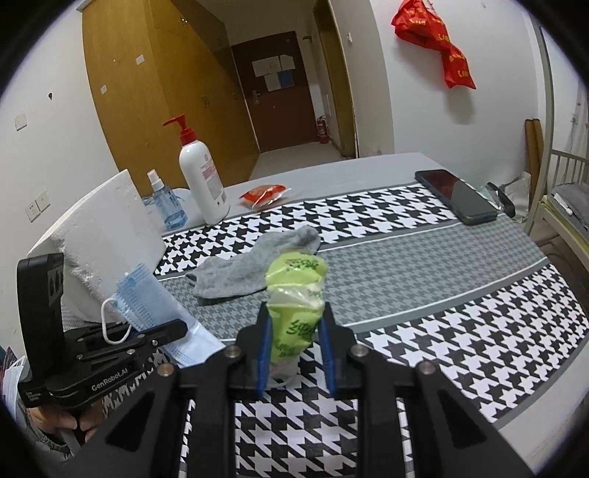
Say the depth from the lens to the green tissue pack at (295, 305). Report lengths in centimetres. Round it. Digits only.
11
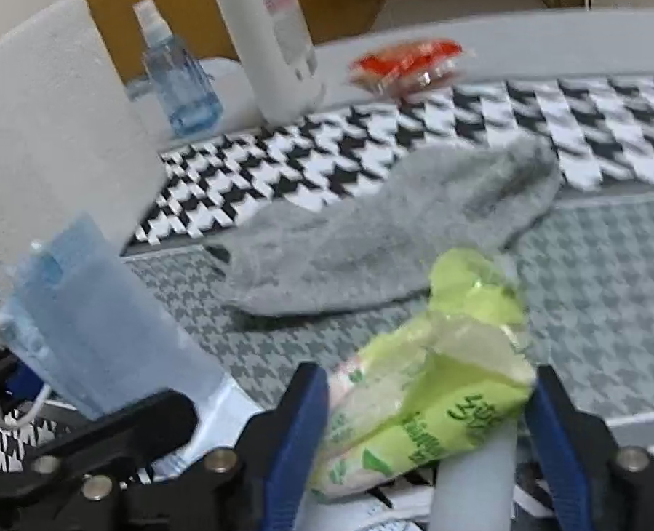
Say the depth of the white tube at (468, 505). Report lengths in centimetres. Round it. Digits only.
11
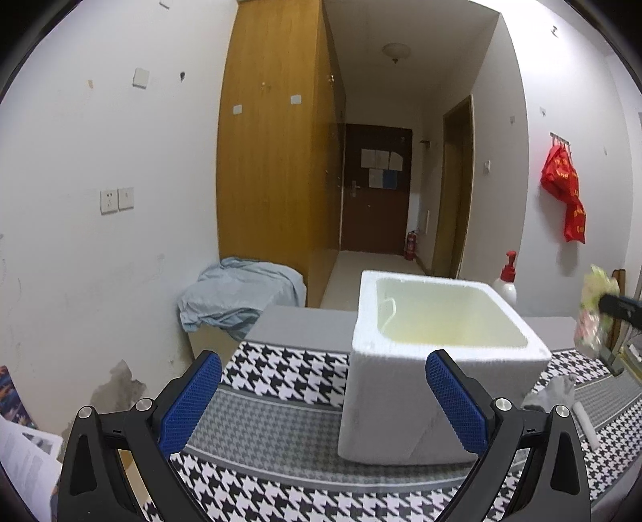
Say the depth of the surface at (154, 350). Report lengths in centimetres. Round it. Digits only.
93
